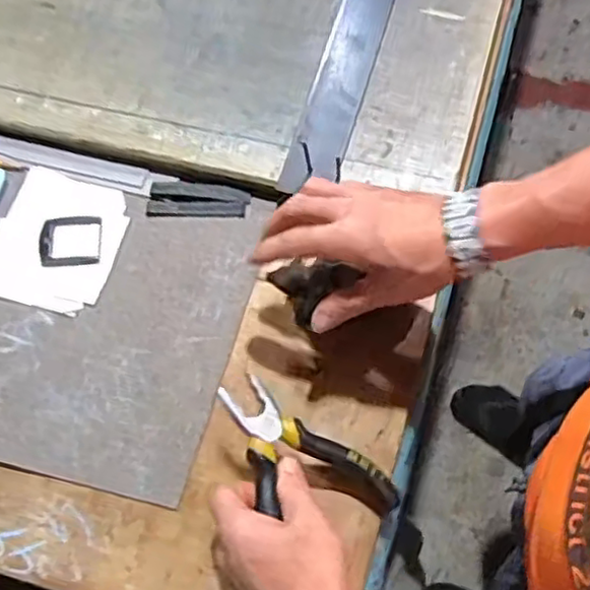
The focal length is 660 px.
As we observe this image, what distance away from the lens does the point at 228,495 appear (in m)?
0.458

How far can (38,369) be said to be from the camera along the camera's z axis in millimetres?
581

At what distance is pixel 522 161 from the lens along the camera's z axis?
1439 mm

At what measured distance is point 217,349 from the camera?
570mm

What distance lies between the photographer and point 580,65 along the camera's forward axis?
154.7 cm

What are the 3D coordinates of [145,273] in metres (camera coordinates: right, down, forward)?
(-0.130, -0.016, 0.606)

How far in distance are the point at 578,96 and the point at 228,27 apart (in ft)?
3.719

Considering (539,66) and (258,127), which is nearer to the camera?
(258,127)

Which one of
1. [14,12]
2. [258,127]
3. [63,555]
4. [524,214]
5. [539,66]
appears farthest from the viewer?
[539,66]

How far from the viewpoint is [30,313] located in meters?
0.604

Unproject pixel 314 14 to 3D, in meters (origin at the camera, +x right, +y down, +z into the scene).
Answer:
(0.021, -0.266, 0.665)

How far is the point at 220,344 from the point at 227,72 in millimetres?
260

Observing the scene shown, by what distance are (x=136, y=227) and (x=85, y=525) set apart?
261mm

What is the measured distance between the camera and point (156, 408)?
1.828 ft

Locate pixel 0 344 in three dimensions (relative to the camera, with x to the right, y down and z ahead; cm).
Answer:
(-25.2, 4.6, 59.6)

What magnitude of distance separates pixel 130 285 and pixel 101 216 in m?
0.075

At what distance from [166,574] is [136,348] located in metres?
0.188

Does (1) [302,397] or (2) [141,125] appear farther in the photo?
(2) [141,125]

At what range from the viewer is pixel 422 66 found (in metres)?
0.625

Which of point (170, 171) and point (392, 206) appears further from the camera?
point (170, 171)

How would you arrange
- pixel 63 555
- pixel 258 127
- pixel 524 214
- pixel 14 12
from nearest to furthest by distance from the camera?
pixel 524 214 < pixel 63 555 < pixel 258 127 < pixel 14 12

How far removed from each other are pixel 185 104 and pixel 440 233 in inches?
12.44

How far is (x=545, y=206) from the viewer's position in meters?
0.393
